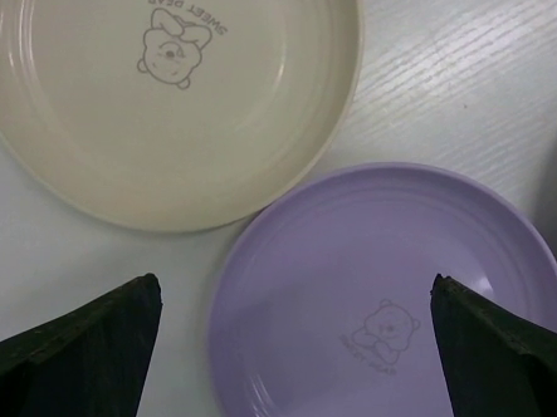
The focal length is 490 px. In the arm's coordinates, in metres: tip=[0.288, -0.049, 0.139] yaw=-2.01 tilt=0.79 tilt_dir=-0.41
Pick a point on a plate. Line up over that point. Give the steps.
Plate: pixel (327, 373)
Spot straight below the gripper: (310, 239)
Error right in the image ≈ 0.008 m
Error up in the image ≈ -0.081 m
Image right, in the arm's axes = (cos(yaw), sin(yaw)) = (cos(-2.01), sin(-2.01)) = (-0.425, -0.905)
Image up, in the arm's axes = (-sin(yaw), cos(yaw)) = (0.905, -0.425)
Move = error right * image right + error up * image up = 0.008 * (-0.425, -0.905) + (-0.081) * (0.905, -0.425) = (-0.077, 0.027) m
New position = tip + move = (0.288, -0.049) + (-0.077, 0.027) = (0.211, -0.022) m
Distance to move = sqrt((-0.077)^2 + 0.027^2) = 0.082 m
Lined up already (within 0.02 m)? 0.082 >= 0.02, so no
